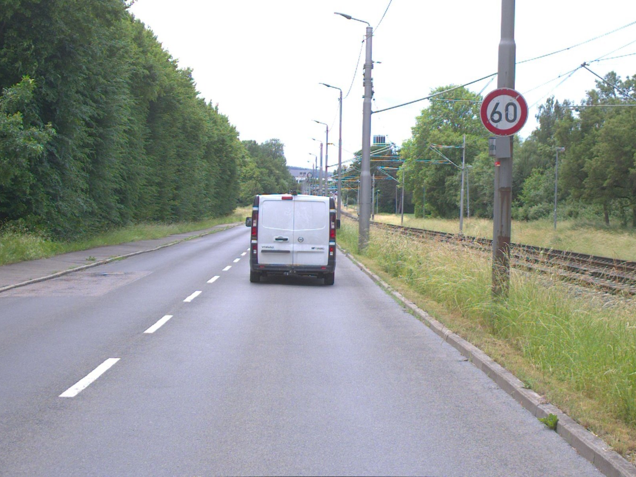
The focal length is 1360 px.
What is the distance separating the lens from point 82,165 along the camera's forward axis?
49.6 m

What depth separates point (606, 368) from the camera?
11.2 m

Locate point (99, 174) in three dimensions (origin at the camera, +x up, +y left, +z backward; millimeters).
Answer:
(2452, 8466, -52773)

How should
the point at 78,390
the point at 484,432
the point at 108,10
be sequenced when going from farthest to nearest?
the point at 108,10, the point at 78,390, the point at 484,432

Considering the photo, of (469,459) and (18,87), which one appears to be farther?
(18,87)

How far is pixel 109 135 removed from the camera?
55566 mm

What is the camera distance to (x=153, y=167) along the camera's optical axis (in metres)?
71.7

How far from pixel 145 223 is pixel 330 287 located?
42.9 metres

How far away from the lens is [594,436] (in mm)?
9075

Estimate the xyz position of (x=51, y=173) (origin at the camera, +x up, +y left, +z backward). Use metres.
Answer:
(2.18, 8.97, -45.89)

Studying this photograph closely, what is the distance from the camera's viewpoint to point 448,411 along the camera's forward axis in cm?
1087

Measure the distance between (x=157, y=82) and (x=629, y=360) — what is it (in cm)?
6423

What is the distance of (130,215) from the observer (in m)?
68.3

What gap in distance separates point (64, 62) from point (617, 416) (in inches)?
1523

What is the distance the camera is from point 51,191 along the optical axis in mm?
45143

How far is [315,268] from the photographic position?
92.9ft

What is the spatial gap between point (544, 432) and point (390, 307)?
43.5 ft

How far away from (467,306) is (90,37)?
32.9 m

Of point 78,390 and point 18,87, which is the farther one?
point 18,87

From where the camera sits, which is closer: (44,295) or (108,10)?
(44,295)

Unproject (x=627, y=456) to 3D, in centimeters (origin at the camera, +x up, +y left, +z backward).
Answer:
(-132, -189, -830)

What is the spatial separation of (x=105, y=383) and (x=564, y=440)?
458cm

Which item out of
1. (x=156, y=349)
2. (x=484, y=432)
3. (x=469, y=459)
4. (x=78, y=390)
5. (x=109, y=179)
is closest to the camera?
(x=469, y=459)
